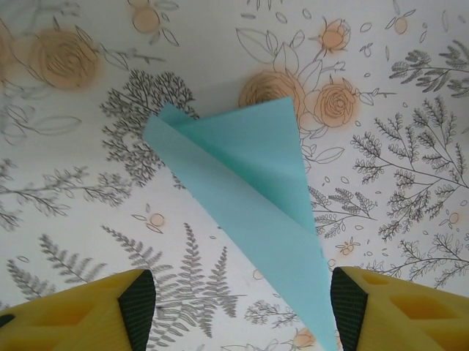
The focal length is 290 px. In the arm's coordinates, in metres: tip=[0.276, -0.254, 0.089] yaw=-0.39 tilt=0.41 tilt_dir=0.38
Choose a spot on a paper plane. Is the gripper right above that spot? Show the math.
Paper plane: at (249, 212)
Going straight down, the gripper lands at: (202, 215)
Offset right in the picture ≈ 0.025 m
Offset up in the picture ≈ 0.002 m
Picture right, in the arm's axes = (cos(yaw), sin(yaw)) = (cos(-0.39), sin(-0.39)) = (0.925, -0.380)
Picture up, in the arm's axes = (-sin(yaw), cos(yaw)) = (0.380, 0.925)
Move = offset right × picture right + offset up × picture up = 0.025 × (0.925, -0.380) + 0.002 × (0.380, 0.925) = (0.024, -0.008) m
Target = tip + move = (0.276, -0.254) + (0.024, -0.008) = (0.300, -0.262) m
Length of the move = √(0.024² + (-0.008)²) = 0.025 m
Lined up (within 0.02 m)? 0.025 ≥ 0.02, so no
